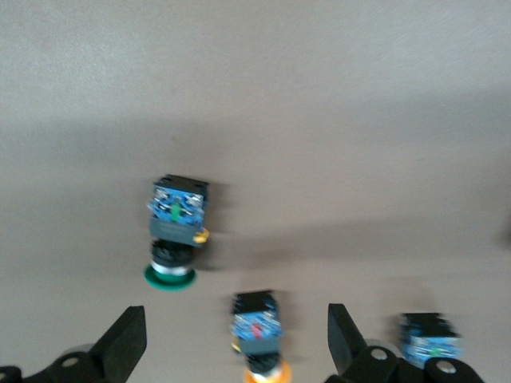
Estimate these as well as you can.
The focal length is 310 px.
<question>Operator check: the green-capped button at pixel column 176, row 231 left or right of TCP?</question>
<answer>Relative to my fingers, the green-capped button at pixel column 176, row 231 is on my left.</answer>
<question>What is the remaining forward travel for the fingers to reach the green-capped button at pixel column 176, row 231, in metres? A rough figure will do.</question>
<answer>The approach-axis offset between the TCP and the green-capped button at pixel column 176, row 231 is 0.05 metres.</answer>
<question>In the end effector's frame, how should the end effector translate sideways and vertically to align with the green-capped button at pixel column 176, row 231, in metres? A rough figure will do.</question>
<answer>The sideways and vertical offset from the gripper's axis to the green-capped button at pixel column 176, row 231 is 0.04 metres left and 0.03 metres up.</answer>
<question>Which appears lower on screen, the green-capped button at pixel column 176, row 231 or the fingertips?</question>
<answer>The fingertips are lower in the photo.</answer>
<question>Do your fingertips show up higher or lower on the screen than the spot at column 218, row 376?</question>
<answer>In the frame, the fingertips appear higher than the spot at column 218, row 376.</answer>
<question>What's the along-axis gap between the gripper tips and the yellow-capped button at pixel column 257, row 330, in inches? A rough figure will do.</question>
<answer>The forward distance from the fingertips along the gripper's pointing direction to the yellow-capped button at pixel column 257, row 330 is 3 inches.</answer>
